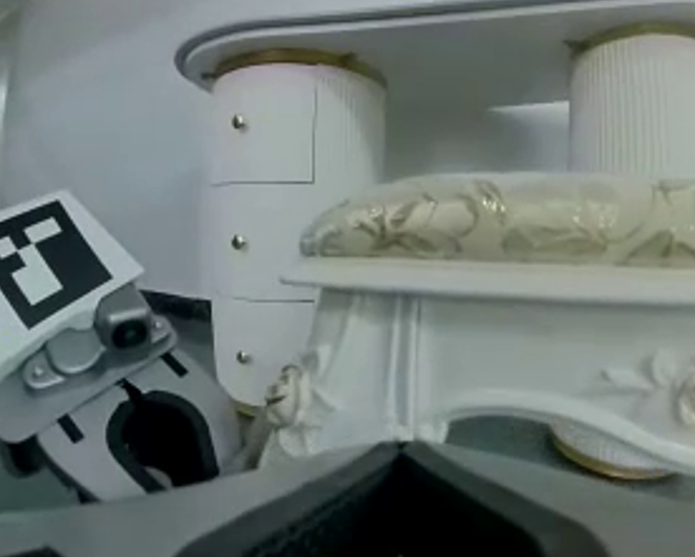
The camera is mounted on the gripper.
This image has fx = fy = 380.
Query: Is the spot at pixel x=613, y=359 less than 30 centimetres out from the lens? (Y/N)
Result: Y
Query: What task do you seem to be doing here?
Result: Unclear, possibly handling the padded stool
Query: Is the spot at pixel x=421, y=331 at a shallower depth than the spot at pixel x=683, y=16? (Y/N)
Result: Y
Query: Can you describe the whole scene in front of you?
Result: White, ornate furniture fills the view, with a dressing table whose rounded pedestals have gold trim and a carved stool with a patterned, padded top in front of it. On the left is a grey device carrying a black and white square marker, and dark grey gripper parts show along the bottom edge.
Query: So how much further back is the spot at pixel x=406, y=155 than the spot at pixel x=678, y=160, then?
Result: about 66.8 centimetres
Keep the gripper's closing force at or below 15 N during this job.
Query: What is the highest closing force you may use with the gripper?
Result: 15 N
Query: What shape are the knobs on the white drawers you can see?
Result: The knobs are small and round.
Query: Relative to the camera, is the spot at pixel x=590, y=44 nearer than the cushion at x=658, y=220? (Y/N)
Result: N
